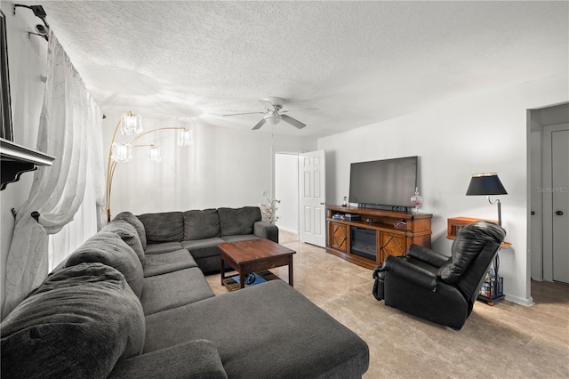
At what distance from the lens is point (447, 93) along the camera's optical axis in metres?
3.01

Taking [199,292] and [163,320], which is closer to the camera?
[163,320]

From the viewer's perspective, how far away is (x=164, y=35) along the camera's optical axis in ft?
5.95

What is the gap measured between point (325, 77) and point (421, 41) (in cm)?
91

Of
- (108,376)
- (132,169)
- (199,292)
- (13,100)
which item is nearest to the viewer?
(108,376)

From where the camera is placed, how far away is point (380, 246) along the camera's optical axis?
147 inches

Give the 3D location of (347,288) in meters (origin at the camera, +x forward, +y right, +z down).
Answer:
(3.08, 0.80, 1.26)

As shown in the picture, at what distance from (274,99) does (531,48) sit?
242 centimetres

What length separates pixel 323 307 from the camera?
262 cm

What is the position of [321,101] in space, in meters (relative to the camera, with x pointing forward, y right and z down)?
(3.25, 0.50, -1.18)

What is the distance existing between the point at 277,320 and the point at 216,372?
0.59 m

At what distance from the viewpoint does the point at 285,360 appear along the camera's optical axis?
1145mm

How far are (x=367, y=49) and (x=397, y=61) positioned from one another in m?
0.40

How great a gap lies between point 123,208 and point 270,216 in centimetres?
255

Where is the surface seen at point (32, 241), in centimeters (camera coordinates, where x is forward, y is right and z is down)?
(133, -139, 29)

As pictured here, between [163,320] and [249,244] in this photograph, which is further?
[249,244]

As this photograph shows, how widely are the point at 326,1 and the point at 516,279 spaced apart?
3464mm

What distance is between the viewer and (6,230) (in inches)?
50.6

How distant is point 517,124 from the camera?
273 cm

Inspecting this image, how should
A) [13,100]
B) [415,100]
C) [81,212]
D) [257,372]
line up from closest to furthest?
[257,372] < [13,100] < [81,212] < [415,100]

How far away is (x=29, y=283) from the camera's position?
1.32 metres

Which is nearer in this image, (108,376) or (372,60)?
(108,376)

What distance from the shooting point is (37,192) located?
139 cm
